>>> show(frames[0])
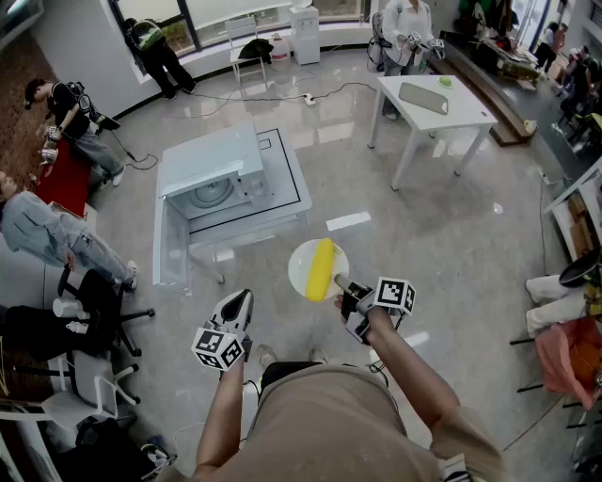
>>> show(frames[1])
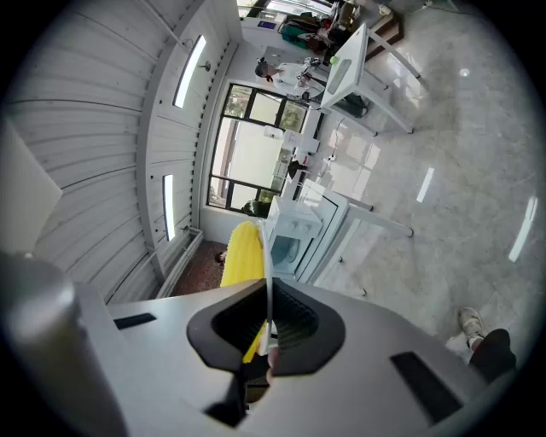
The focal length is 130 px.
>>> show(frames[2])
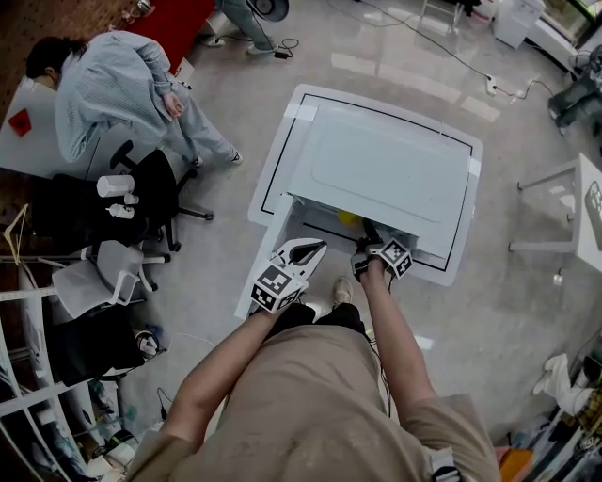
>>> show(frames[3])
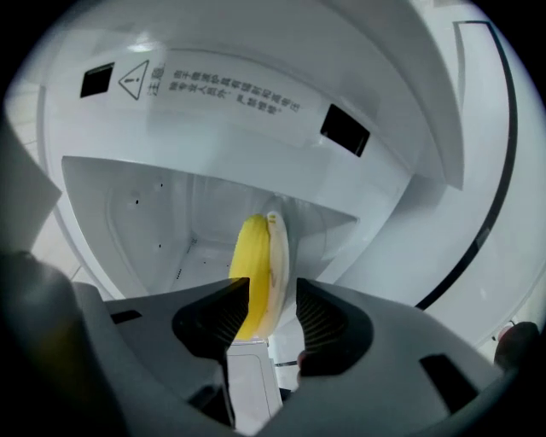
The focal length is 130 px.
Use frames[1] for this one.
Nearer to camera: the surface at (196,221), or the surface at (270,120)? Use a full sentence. Measured from the camera, the closer of the surface at (196,221) and the surface at (270,120) is the surface at (270,120).
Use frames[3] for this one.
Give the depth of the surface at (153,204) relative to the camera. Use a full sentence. From the lens, the surface at (153,204) is about 0.19 metres away.
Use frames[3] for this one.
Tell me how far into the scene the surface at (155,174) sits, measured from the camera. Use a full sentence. The camera is separated from the surface at (155,174) by 0.18 metres.
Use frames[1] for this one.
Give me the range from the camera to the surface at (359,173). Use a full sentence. From where the picture was taken, the surface at (359,173) is about 1.41 metres away.
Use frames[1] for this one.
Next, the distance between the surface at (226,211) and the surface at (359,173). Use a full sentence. Between the surface at (226,211) and the surface at (359,173), the distance is 3.47 metres.
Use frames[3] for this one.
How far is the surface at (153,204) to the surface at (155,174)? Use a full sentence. The distance of the surface at (153,204) from the surface at (155,174) is about 0.06 metres.
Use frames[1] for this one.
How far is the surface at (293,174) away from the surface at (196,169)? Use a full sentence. A straight line from the surface at (293,174) to the surface at (196,169) would be 2.50 metres long.
